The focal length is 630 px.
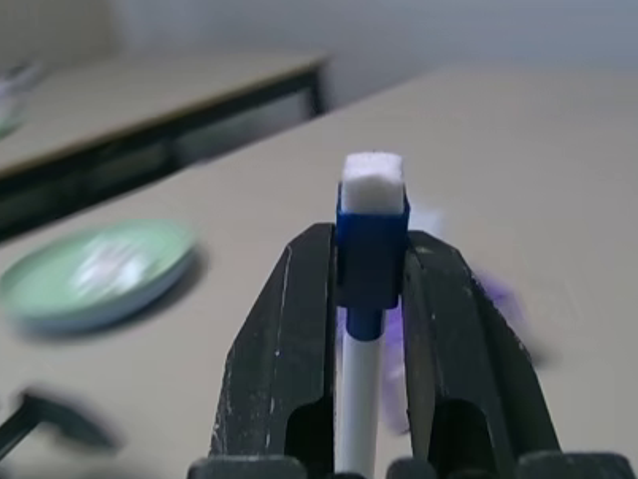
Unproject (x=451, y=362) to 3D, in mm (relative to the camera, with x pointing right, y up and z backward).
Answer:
(18, -16, -86)

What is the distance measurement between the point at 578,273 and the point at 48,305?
1.489 feet

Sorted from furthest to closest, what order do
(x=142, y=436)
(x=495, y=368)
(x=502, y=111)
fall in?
1. (x=502, y=111)
2. (x=142, y=436)
3. (x=495, y=368)

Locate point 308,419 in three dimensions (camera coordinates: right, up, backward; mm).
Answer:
(-1, -23, -81)

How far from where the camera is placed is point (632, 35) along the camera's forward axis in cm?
130.5

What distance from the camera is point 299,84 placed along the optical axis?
4.909 ft

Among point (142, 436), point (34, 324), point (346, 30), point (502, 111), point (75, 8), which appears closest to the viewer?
point (142, 436)

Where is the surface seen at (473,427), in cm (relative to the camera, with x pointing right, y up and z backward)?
(1.9, -2.3, -7.9)

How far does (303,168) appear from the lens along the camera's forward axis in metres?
0.815

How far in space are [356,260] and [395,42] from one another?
65.87 inches

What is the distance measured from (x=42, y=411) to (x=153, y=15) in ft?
7.241

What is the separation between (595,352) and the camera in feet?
1.389

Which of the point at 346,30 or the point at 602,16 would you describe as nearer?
the point at 602,16

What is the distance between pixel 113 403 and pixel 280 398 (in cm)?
40.1

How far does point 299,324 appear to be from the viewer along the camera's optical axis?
95 millimetres

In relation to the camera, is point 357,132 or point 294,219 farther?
point 357,132

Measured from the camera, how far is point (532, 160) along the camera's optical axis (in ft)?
2.382

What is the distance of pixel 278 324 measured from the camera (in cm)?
9.5

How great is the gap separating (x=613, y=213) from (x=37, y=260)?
0.557m

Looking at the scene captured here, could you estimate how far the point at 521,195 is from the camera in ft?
2.136

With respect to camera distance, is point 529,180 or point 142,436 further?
point 529,180

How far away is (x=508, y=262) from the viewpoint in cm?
53.8

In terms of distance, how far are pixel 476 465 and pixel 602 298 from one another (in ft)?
1.451
